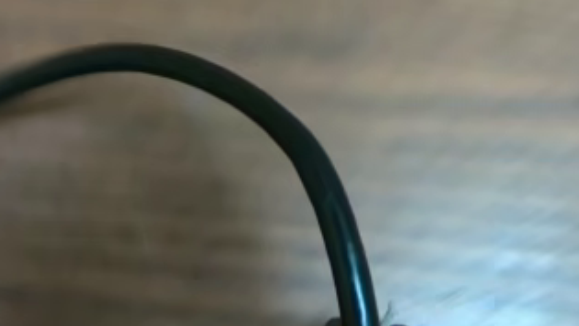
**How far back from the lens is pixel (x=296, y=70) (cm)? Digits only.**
13.8

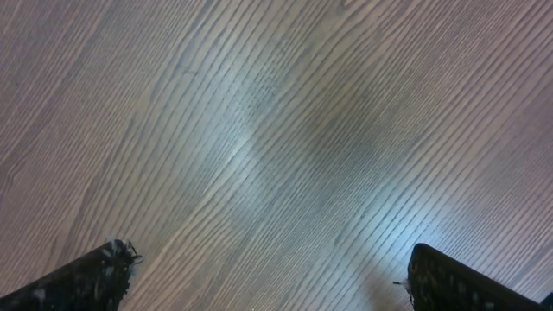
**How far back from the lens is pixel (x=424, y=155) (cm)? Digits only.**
32.8

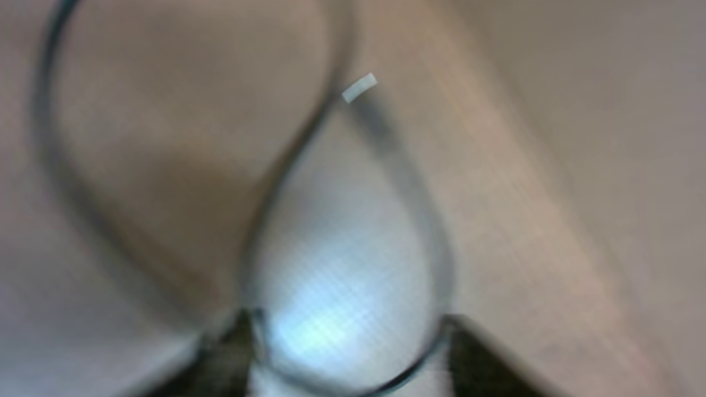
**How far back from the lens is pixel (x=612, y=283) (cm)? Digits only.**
26.9

